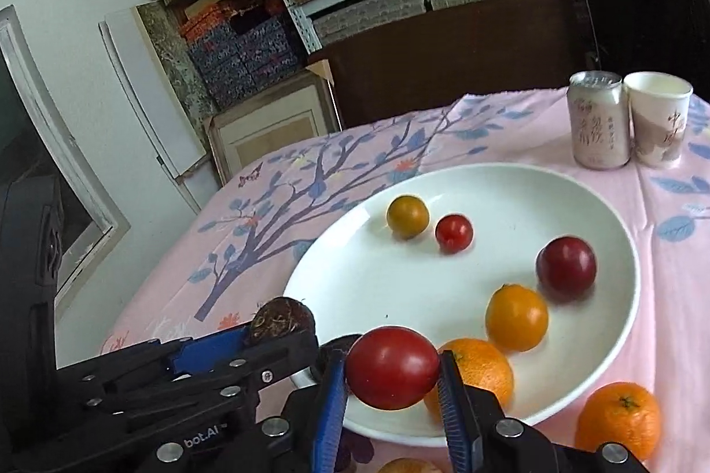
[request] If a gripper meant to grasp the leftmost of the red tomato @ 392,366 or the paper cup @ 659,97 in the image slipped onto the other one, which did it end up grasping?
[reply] the paper cup
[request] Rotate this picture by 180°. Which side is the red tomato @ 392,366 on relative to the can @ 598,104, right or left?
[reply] right
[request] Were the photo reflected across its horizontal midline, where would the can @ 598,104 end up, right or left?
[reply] right
